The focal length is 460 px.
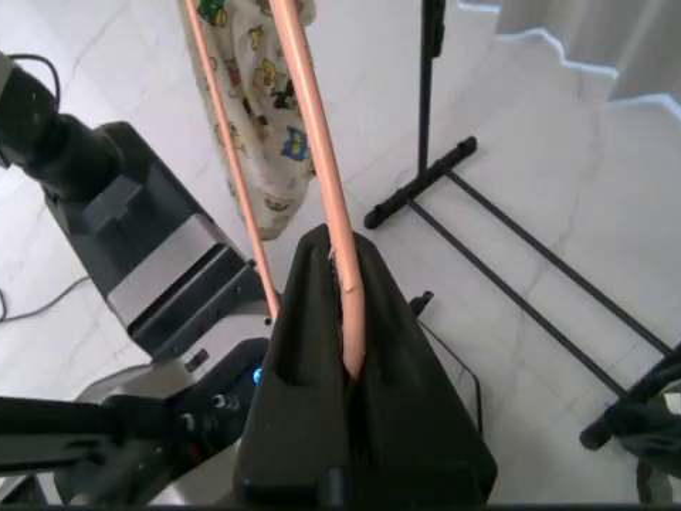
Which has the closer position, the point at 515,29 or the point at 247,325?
the point at 247,325

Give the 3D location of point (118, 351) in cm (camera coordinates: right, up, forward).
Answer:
(-61.7, -26.6, 120.9)

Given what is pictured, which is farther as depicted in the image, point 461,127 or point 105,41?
point 105,41

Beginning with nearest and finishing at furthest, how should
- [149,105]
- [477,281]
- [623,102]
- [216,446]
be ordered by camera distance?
[216,446] → [477,281] → [623,102] → [149,105]

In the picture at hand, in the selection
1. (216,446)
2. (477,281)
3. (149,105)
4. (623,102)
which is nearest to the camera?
(216,446)

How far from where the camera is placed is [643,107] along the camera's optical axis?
135.0 cm

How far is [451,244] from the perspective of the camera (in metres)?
1.243

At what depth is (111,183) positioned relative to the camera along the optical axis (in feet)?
1.768

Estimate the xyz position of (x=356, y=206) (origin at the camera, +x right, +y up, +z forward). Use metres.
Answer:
(0.042, 0.140, 1.322)

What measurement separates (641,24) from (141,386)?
4.666 feet

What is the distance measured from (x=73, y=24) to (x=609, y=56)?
2018 mm

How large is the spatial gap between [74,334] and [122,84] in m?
0.963

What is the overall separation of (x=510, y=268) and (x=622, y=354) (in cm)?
30.1

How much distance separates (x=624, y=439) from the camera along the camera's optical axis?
72.8 cm

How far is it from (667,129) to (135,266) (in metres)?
1.420

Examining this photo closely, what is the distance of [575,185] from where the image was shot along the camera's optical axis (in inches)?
50.46

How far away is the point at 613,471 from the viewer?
3.255 feet

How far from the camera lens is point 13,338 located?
1.279m

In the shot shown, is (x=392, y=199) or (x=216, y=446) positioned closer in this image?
(x=216, y=446)

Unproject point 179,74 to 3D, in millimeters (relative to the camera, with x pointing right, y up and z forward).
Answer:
(-593, 666, 1624)

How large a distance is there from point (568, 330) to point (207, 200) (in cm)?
103.3

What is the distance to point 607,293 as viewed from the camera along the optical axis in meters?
1.151

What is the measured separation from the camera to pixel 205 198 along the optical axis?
54.51 inches
